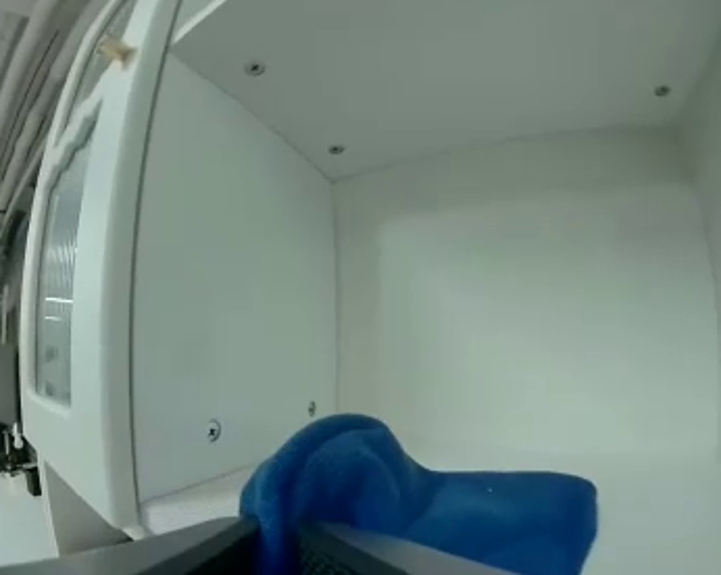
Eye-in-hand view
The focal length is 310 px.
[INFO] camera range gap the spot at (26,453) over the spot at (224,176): 66.4 cm.
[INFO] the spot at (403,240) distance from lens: 36.0 cm.
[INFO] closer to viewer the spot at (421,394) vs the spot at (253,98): The spot at (253,98).
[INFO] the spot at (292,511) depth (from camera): 8.6 cm.
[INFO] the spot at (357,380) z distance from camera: 34.4 cm.
